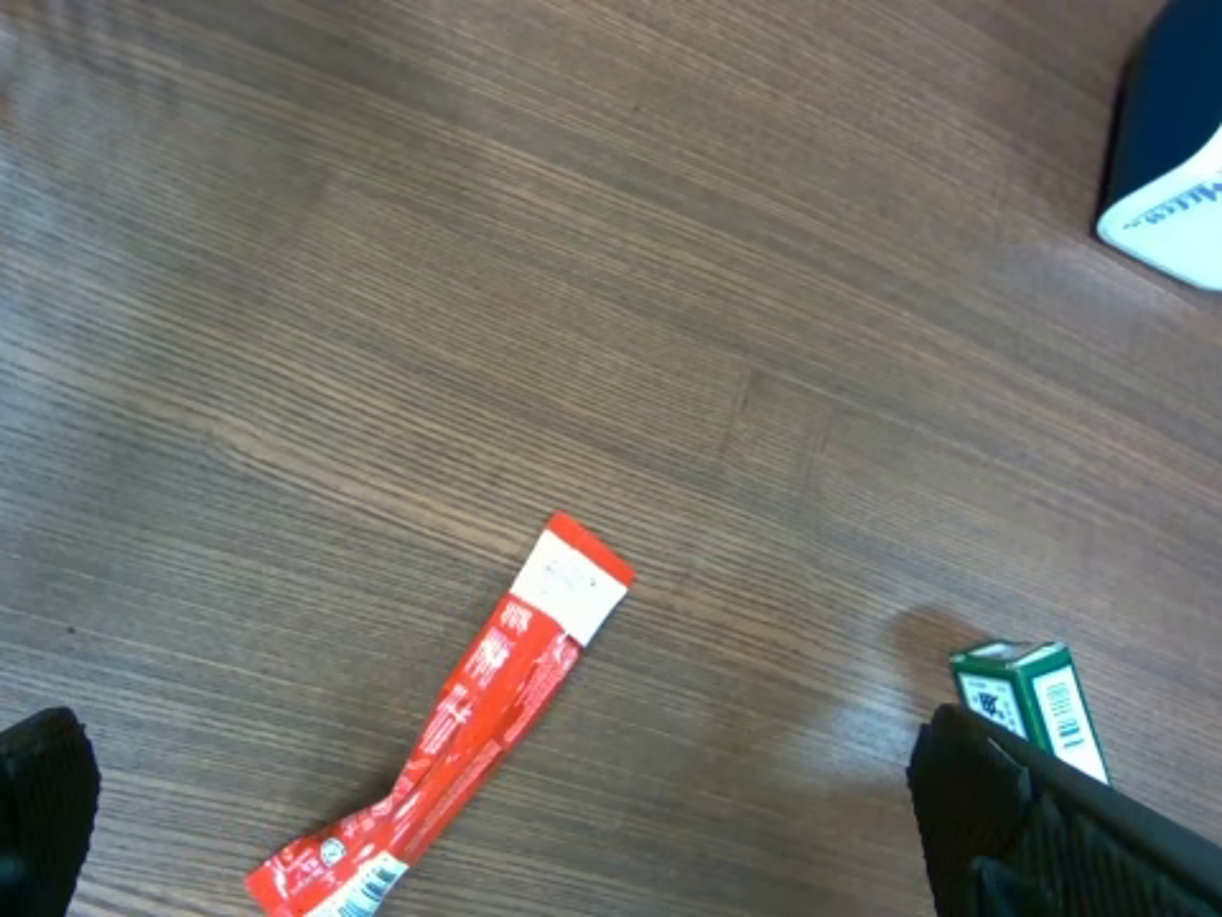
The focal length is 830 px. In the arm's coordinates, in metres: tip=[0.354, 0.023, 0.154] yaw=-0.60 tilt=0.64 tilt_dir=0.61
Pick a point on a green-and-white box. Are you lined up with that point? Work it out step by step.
Green-and-white box: at (1011, 676)
Where the gripper would land if lowered straight down: (361, 640)
Gap right in the image: about 0.223 m
Gap up in the image: about -0.013 m
Image right, in the arm's axes = (cos(yaw), sin(yaw)) = (cos(-0.60), sin(-0.60)) = (0.825, -0.565)
Image up, in the arm's axes = (-sin(yaw), cos(yaw)) = (0.565, 0.825)
Move = gap right * image right + gap up * image up = 0.223 * (0.825, -0.565) + (-0.013) * (0.565, 0.825) = (0.177, -0.137) m
New position = tip + move = (0.354, 0.023) + (0.177, -0.137) = (0.531, -0.114) m
Length of the move = sqrt(0.177^2 + (-0.137)^2) = 0.224 m
Lined up (within 0.02 m)? 0.224 >= 0.02, so no
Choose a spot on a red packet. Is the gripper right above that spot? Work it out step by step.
Red packet: at (329, 877)
Where the gripper would land if lowered straight down: (361, 640)
Gap right in the image: about -0.008 m
Gap up in the image: about -0.068 m
Image right, in the arm's axes = (cos(yaw), sin(yaw)) = (cos(-0.60), sin(-0.60)) = (0.825, -0.565)
Image up, in the arm's axes = (-sin(yaw), cos(yaw)) = (0.565, 0.825)
Move = gap right * image right + gap up * image up = -0.008 * (0.825, -0.565) + (-0.068) * (0.565, 0.825) = (-0.045, -0.052) m
New position = tip + move = (0.354, 0.023) + (-0.045, -0.052) = (0.309, -0.029) m
Length of the move = sqrt((-0.045)^2 + (-0.052)^2) = 0.069 m
Lined up (within 0.02 m)? 0.069 >= 0.02, so no
